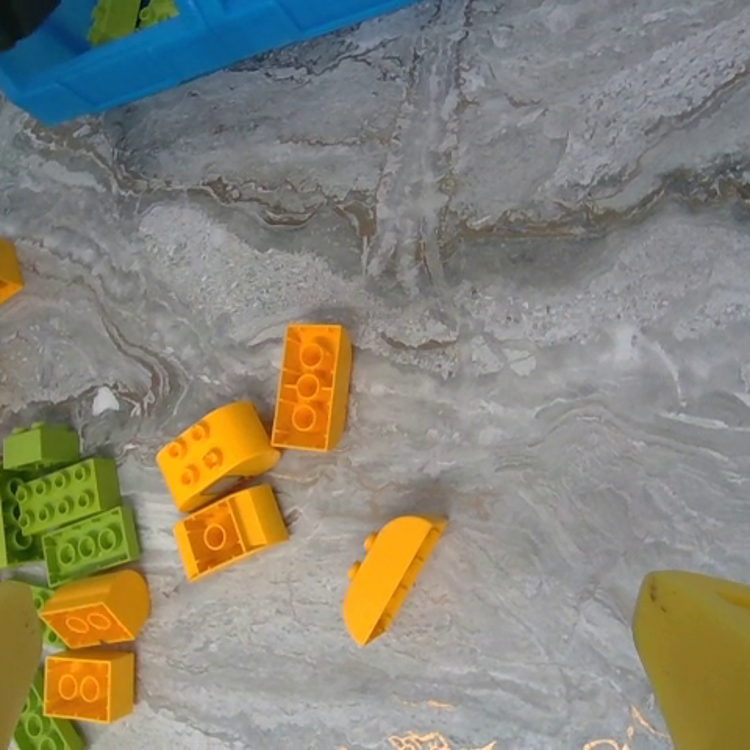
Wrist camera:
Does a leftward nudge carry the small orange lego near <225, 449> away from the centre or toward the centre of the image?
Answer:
Away from the centre.
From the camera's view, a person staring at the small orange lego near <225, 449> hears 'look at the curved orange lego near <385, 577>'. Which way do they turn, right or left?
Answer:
Right.
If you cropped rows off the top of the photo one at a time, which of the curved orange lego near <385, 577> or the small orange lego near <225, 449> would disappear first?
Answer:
The small orange lego.
